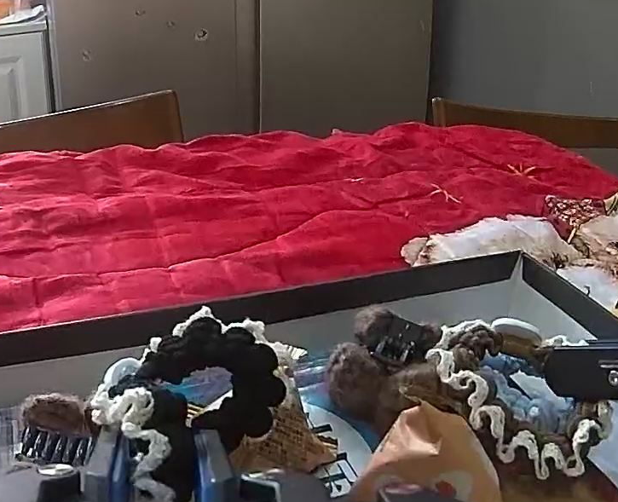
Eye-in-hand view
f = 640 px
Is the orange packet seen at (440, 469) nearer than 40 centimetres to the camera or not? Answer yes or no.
Yes.
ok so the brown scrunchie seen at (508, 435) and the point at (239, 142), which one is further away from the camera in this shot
The point at (239, 142) is further away.
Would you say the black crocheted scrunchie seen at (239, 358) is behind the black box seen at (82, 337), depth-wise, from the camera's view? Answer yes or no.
No.
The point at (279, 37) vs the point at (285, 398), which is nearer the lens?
The point at (285, 398), I think.
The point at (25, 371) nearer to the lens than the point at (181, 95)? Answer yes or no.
Yes.
